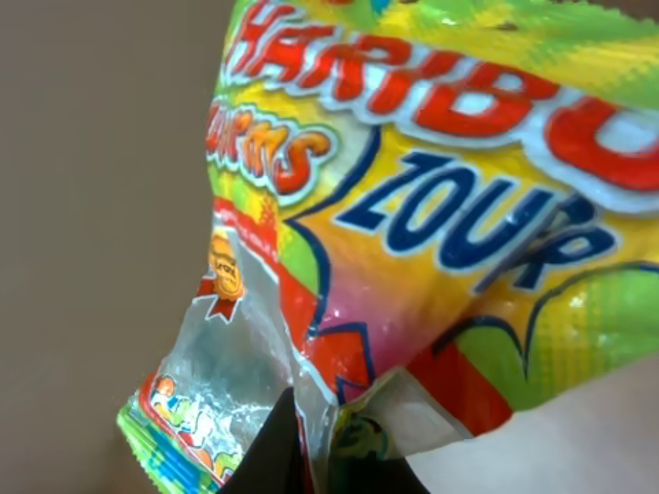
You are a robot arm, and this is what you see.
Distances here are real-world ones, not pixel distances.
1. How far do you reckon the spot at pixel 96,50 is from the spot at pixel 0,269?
18.4 cm.
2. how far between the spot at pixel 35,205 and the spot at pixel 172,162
9.2 cm.
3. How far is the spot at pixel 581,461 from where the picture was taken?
21.3 cm.
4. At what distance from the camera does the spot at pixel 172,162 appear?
31.4 cm.
